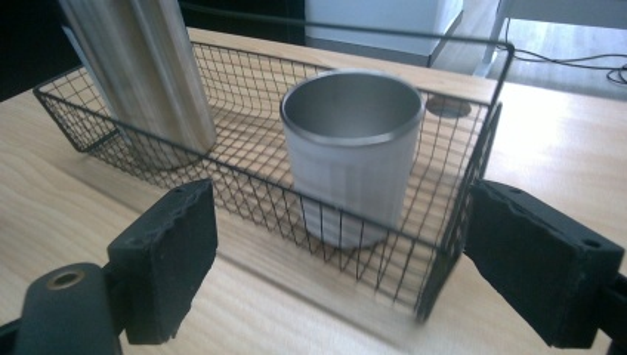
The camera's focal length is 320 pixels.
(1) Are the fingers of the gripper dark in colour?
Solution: Yes, they are dark.
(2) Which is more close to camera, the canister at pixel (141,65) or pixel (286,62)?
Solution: canister at pixel (141,65)
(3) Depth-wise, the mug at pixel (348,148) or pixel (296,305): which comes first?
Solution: mug at pixel (348,148)
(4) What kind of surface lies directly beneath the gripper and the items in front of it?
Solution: A light wooden tabletop
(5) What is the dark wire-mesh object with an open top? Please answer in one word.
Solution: Basket
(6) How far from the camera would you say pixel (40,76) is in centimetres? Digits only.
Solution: 96.7
